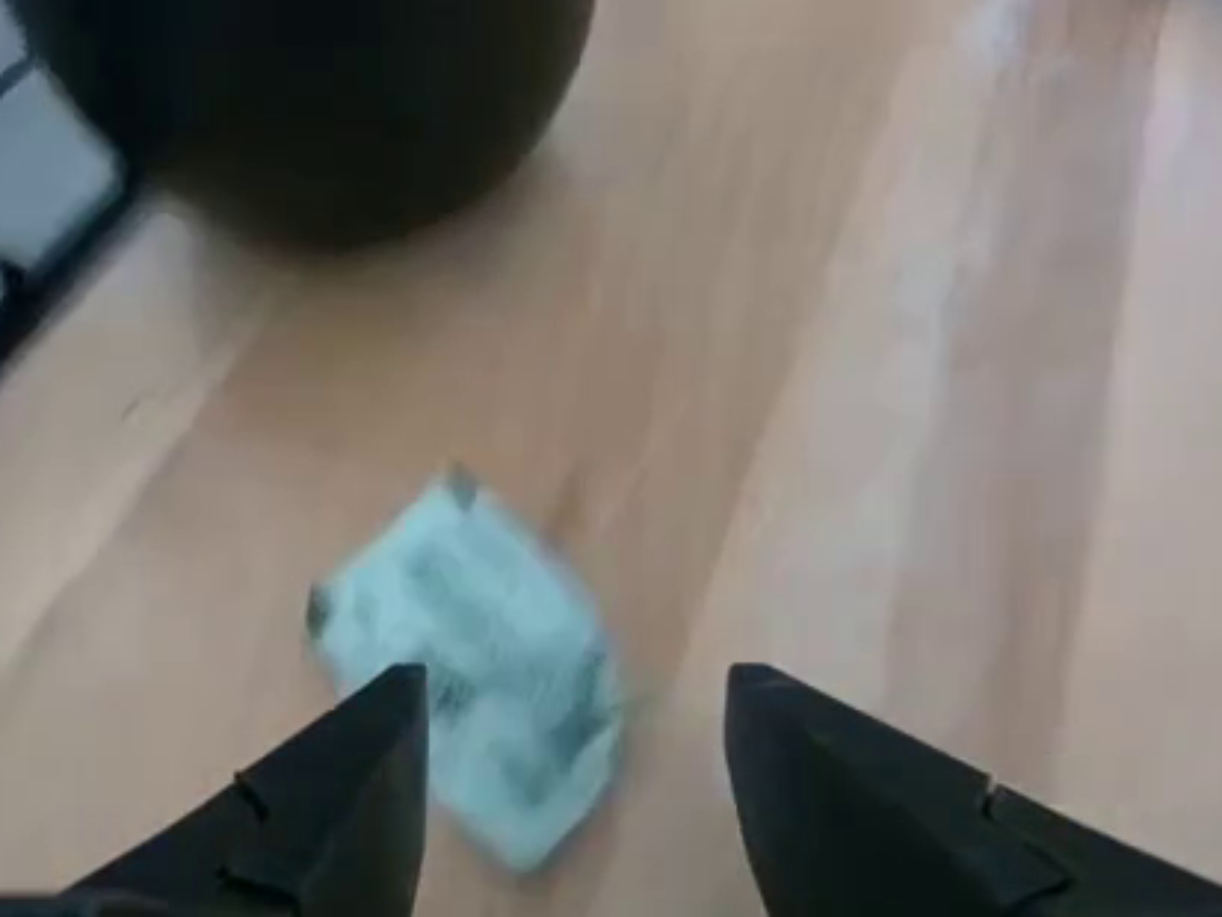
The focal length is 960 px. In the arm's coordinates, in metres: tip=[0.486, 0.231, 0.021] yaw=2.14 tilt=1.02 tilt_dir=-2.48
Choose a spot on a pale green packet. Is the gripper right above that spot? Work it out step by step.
Pale green packet: at (454, 596)
Where the gripper would land: (580, 744)
Error right in the image ~ -0.015 m
Error up in the image ~ 0.023 m
Image right, in the arm's axes = (cos(yaw), sin(yaw)) = (cos(2.14), sin(2.14)) = (-0.539, 0.842)
Image up, in the arm's axes = (-sin(yaw), cos(yaw)) = (-0.842, -0.539)
Move = error right * image right + error up * image up = -0.015 * (-0.539, 0.842) + 0.023 * (-0.842, -0.539) = (-0.011, -0.025) m
Target = tip + move = (0.486, 0.231) + (-0.011, -0.025) = (0.475, 0.206) m
Distance to move = sqrt((-0.011)**2 + (-0.025)**2) = 0.027 m
Lined up (within 0.02 m)? 0.027 >= 0.02, so no
